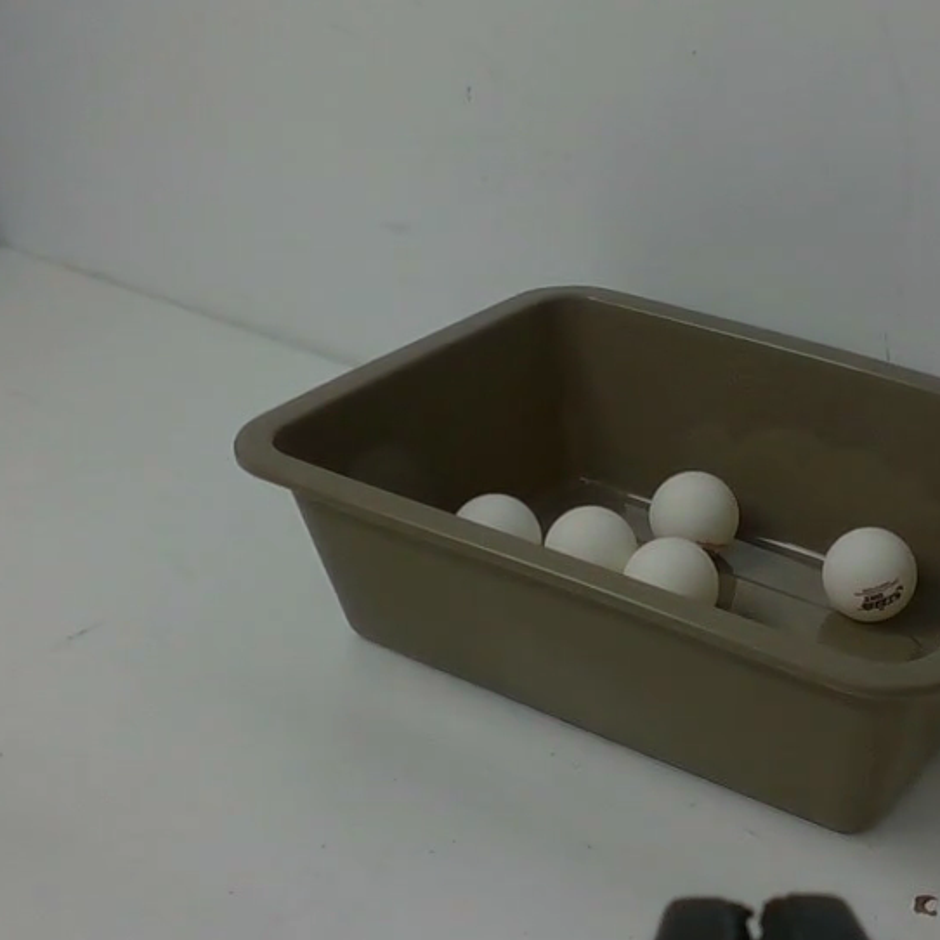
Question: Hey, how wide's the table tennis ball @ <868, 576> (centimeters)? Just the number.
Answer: 3.9

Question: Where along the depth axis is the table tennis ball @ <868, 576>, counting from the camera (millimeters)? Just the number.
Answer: 659

